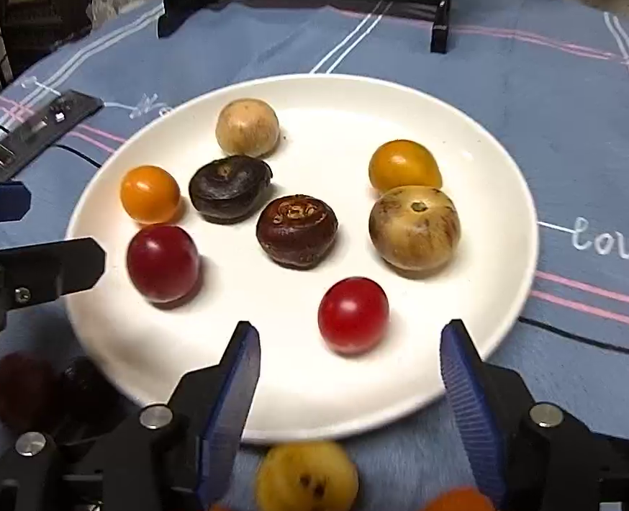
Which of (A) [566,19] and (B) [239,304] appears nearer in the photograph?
(B) [239,304]

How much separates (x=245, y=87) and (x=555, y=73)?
0.941ft

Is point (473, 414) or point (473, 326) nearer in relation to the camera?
point (473, 414)

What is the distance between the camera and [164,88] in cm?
37.1

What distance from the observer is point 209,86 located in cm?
36.4

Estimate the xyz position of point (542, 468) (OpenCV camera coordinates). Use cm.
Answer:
(3.9, 3.9, 6.5)

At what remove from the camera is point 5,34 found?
1.42 meters

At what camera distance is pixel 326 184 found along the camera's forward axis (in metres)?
0.27

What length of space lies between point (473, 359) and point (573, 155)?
0.815 ft

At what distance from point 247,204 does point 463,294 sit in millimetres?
126

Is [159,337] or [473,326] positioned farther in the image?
[159,337]

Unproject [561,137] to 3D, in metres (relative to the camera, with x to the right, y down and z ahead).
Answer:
(0.186, -0.088, 0.289)

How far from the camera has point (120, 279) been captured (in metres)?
0.23

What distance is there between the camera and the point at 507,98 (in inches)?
13.01

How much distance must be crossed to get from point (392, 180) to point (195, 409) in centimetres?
17.8

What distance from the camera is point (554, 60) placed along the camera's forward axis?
1.199 ft

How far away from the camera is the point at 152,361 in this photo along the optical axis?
19.3 centimetres
